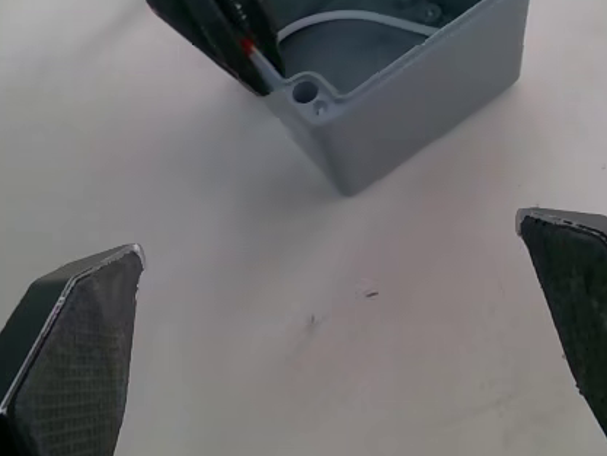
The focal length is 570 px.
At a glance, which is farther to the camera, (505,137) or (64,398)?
(505,137)

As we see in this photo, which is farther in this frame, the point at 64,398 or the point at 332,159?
the point at 332,159

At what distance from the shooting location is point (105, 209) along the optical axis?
205 mm

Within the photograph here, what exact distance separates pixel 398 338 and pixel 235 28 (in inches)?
3.88

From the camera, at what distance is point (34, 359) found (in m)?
0.06

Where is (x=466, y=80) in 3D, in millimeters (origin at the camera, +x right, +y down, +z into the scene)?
(49, -44, 169)

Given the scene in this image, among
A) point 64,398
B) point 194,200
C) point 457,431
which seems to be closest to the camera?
point 64,398

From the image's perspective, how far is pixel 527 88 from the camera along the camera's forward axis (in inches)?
7.41

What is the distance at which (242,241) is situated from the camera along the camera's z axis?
0.19m

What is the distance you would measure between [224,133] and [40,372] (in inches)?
5.91

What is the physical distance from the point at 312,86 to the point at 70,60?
148 millimetres

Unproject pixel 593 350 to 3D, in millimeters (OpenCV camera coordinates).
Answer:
(42, 18, 83)

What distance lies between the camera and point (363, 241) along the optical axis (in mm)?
177

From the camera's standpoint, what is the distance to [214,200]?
195 millimetres

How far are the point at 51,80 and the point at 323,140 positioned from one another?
0.15 meters

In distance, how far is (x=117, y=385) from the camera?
0.285 feet

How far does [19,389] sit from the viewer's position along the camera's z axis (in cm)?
6.1

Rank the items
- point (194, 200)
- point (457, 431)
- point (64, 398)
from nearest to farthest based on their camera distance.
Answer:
point (64, 398)
point (457, 431)
point (194, 200)

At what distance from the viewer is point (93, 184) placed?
0.21 metres

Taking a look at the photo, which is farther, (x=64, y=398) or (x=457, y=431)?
(x=457, y=431)

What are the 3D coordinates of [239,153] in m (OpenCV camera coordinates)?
(-0.023, -0.026, 0.201)

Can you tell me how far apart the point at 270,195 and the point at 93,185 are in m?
0.07

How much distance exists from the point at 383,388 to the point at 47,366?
0.352 ft
